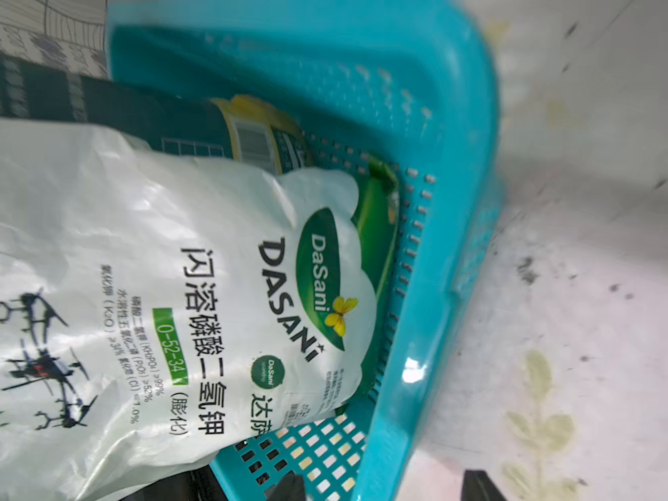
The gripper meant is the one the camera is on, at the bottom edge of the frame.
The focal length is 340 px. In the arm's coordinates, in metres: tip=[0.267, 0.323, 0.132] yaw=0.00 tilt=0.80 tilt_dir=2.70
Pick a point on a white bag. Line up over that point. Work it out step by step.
White bag: pixel (112, 336)
Spot straight below the gripper: (534, 372)
Error right in the image ≈ -0.138 m
Error up in the image ≈ 0.022 m
Image right, in the arm's axes = (cos(yaw), sin(yaw)) = (cos(0.00), sin(0.00)) = (1.000, 0.000)
Image up, in the arm's axes = (-sin(yaw), cos(yaw)) = (0.000, 1.000)
Move = error right · image right + error up · image up = -0.138 · (1.000, 0.000) + 0.022 · (0.000, 1.000) = (-0.138, 0.022) m
New position = tip + move = (0.267, 0.323) + (-0.138, 0.022) = (0.129, 0.345) m
Length of the move = √((-0.138)² + 0.022²) = 0.140 m
Lined up already (within 0.02 m)? 0.140 ≥ 0.02, so no
